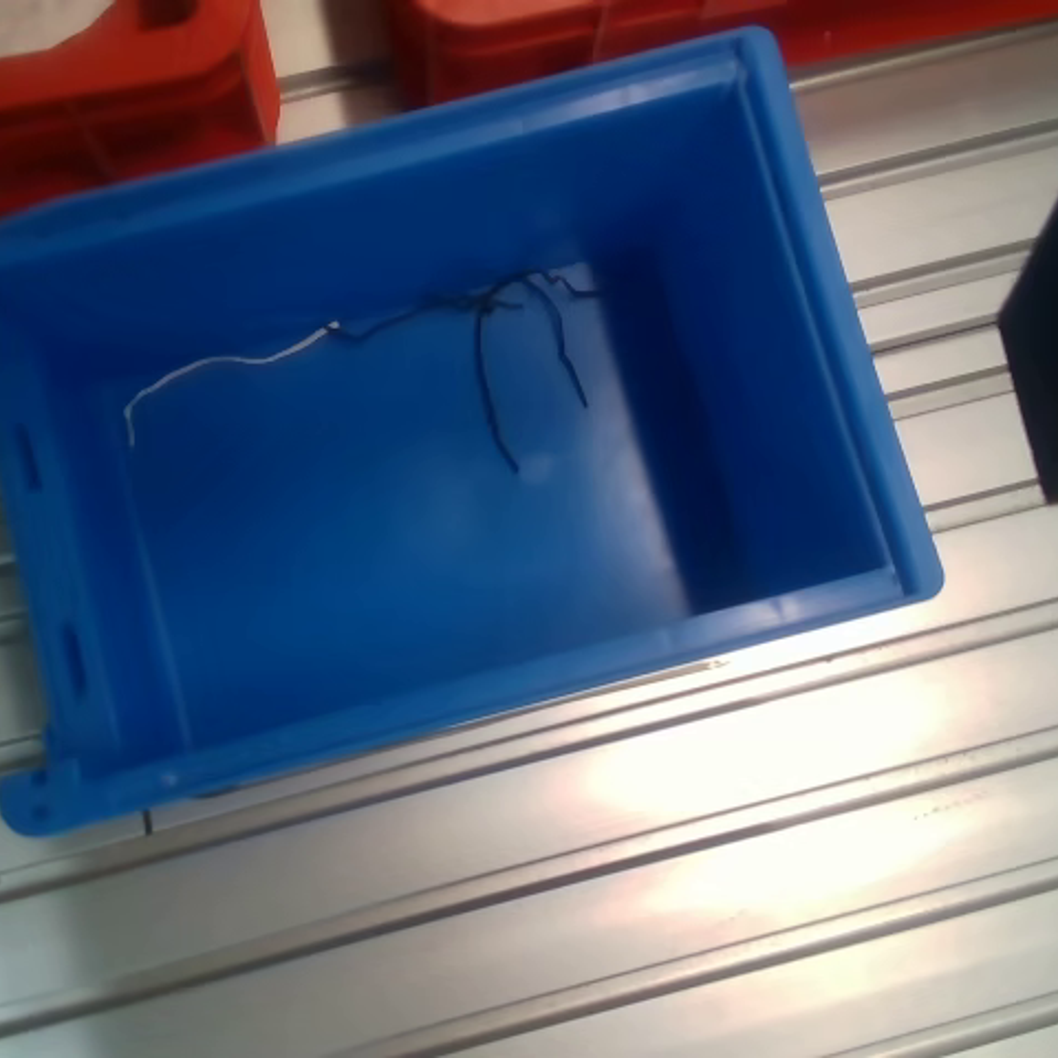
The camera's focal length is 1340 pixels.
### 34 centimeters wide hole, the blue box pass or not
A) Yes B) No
A

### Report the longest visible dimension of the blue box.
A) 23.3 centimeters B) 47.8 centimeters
A

